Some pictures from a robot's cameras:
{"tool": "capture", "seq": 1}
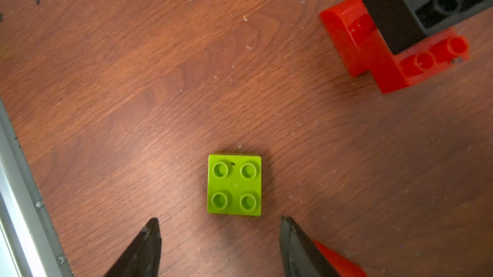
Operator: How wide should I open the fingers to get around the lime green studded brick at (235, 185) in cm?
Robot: About 3.1 centimetres
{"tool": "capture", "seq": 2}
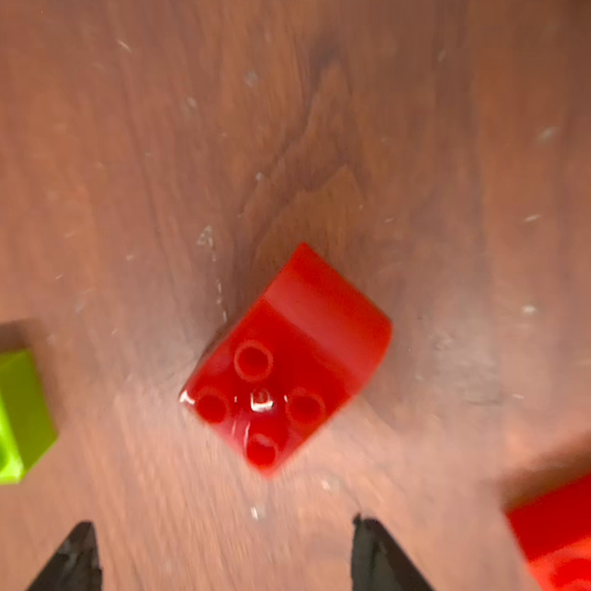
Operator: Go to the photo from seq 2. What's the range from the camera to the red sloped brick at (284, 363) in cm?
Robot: About 11.2 centimetres
